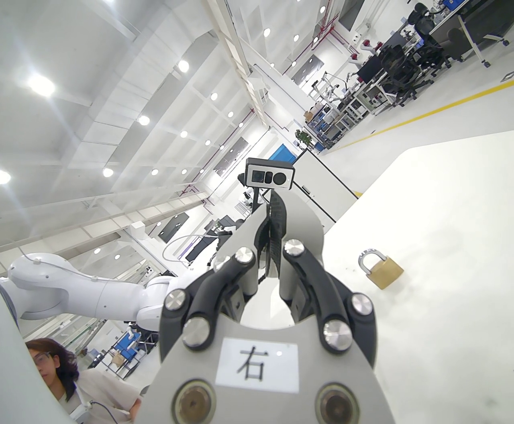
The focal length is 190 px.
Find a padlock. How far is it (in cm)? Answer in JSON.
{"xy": [386, 271], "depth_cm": 27.2}
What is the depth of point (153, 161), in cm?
474.3
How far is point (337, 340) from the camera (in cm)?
5.4
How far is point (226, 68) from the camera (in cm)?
452.0
